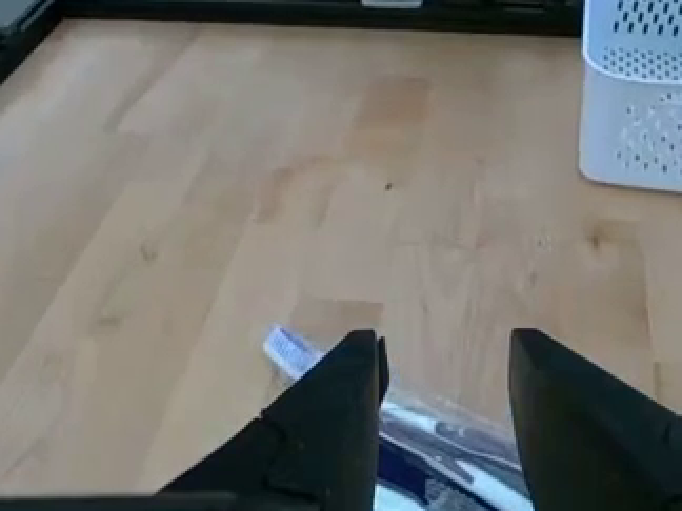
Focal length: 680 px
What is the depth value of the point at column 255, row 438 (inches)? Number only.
2.8
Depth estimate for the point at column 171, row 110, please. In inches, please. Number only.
20.1
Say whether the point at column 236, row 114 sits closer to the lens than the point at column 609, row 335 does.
no
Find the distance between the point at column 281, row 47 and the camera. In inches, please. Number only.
21.9
